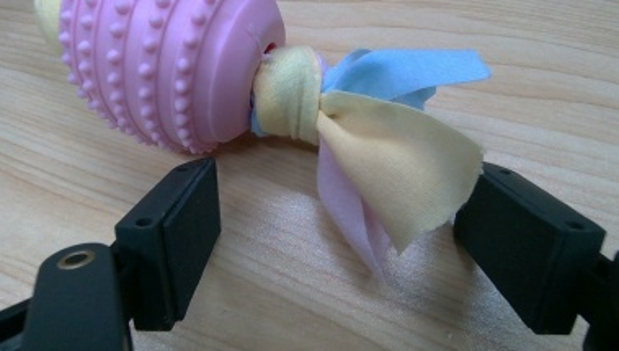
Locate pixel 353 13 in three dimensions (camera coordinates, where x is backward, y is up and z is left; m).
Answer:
(-0.147, 0.068, -0.019)

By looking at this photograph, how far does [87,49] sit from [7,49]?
9.4 centimetres

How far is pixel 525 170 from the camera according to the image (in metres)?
0.11

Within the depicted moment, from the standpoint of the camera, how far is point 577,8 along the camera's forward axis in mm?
149

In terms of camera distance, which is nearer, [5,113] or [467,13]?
[5,113]

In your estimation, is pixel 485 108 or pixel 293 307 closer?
pixel 293 307

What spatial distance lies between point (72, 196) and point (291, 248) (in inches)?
2.71

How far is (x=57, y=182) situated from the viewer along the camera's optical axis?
109 millimetres

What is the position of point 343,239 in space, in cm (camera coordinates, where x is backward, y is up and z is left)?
(-10.2, -1.8, -1.0)

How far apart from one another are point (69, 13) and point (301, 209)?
0.243ft

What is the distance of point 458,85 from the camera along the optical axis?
12.9 centimetres

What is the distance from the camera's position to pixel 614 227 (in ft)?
0.34

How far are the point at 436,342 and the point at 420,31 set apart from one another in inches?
4.49

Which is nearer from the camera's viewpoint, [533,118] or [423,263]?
[423,263]

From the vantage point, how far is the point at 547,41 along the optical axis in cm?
14.0

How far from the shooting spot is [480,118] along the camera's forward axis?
0.12 meters

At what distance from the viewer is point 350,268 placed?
0.322 ft

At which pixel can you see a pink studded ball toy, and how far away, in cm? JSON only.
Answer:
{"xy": [159, 57], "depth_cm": 7.4}
